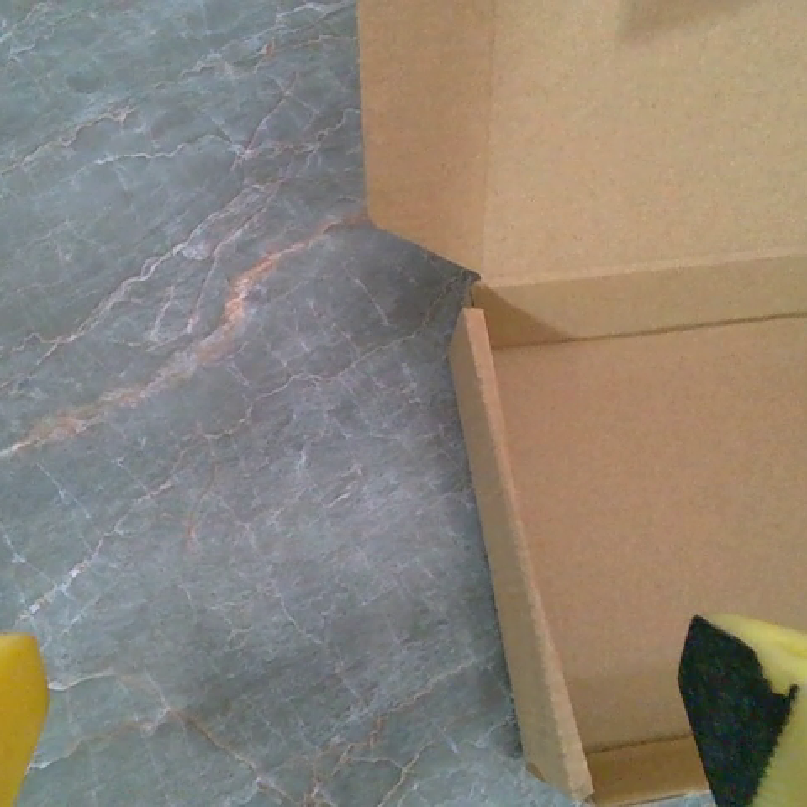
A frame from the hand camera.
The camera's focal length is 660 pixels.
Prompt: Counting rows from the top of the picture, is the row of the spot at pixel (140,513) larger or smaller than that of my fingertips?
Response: smaller

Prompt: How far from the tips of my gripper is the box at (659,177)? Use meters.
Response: 0.173 m

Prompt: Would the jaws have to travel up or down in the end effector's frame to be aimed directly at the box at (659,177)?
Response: up

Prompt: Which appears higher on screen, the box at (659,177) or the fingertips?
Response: the box at (659,177)

